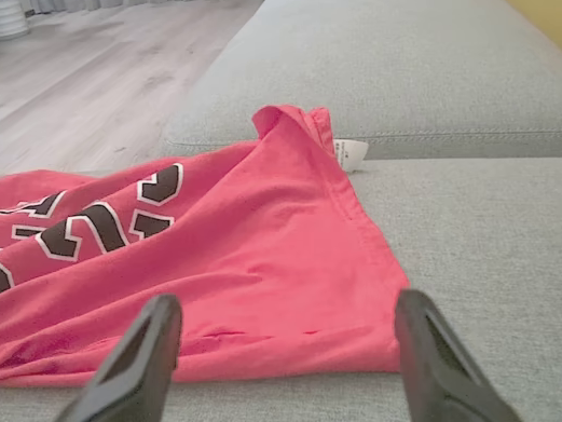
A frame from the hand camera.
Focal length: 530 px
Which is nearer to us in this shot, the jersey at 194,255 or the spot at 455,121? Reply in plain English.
Looks like the jersey at 194,255.
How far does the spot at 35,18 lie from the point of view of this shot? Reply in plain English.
It's about 374.0cm away.
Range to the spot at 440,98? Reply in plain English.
Maybe 60.9cm.
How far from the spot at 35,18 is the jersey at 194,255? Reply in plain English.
It's about 403.0cm.
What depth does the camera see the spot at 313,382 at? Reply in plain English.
Close to 22.6cm.
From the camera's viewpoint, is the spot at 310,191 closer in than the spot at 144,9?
Yes.
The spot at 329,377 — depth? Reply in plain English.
The spot at 329,377 sits about 22.8cm away.
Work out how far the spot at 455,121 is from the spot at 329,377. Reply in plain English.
About 42.5cm, straight-line.
